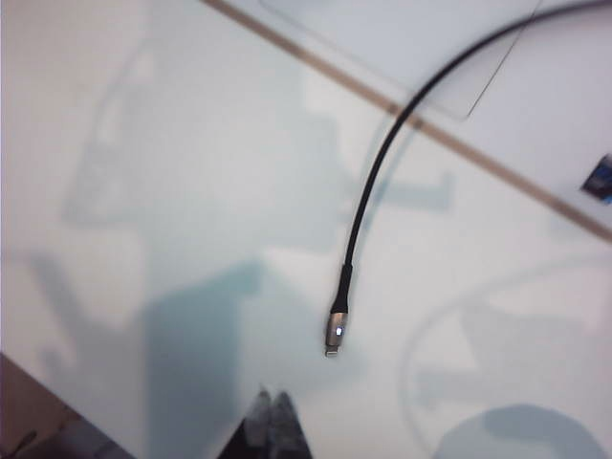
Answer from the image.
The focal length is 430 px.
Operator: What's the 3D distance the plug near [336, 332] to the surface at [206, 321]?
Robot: 7.6 centimeters.
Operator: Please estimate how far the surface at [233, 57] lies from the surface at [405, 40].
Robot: 8.6 centimeters.
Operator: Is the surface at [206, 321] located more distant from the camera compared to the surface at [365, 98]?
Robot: Yes.
